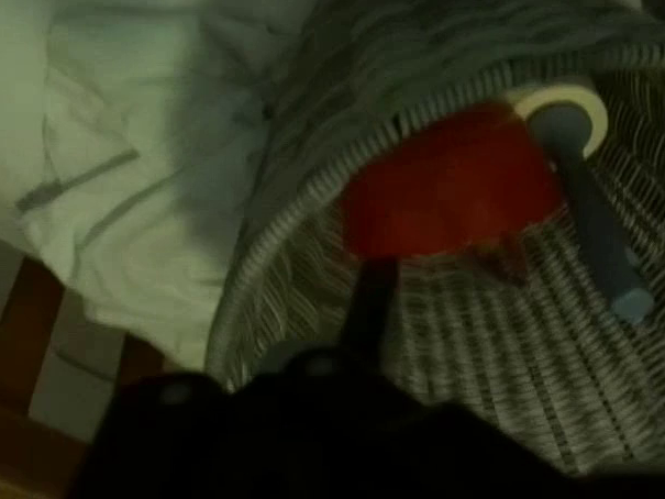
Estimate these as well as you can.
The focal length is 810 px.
- Between point (406, 273) and the lint roller at (594, 220), which is at greater depth? Reply in plain English.
- That's point (406, 273).
- How far is point (473, 131) from me, looking through this camera? Reply in plain English.
- Point (473, 131) sits about 0.38 m away.
- What depth would a depth sensor at the camera report for point (631, 325)? Reply in plain English.
- I'd estimate 0.45 m.
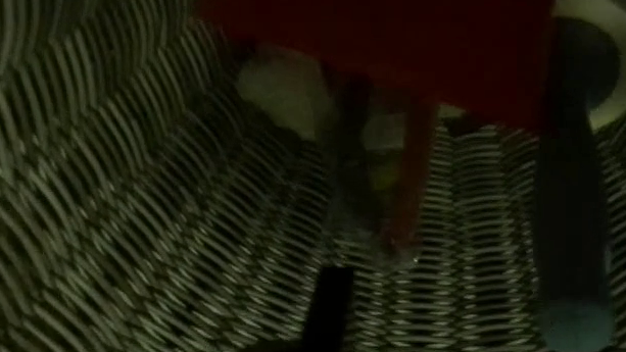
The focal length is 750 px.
- Between point (536, 108) and point (82, 306), which is at greater depth? Reply in plain English.
- That's point (82, 306).
- How far is the lint roller at (575, 221) from me, looking through this camera? Reply in plain English.
- The lint roller at (575, 221) sits about 0.19 m away.
- What depth would a depth sensor at the camera report for point (604, 287)? Reply in plain English.
- I'd estimate 0.17 m.
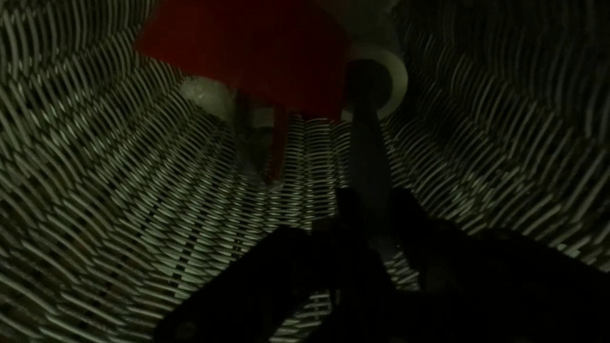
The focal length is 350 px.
- How far is point (578, 40) from me, looking through this camera? Reply in plain English.
- Point (578, 40) sits about 0.13 m away.
- What depth would a depth sensor at the camera report for the lint roller at (369, 147)? Reply in plain English.
- I'd estimate 0.18 m.
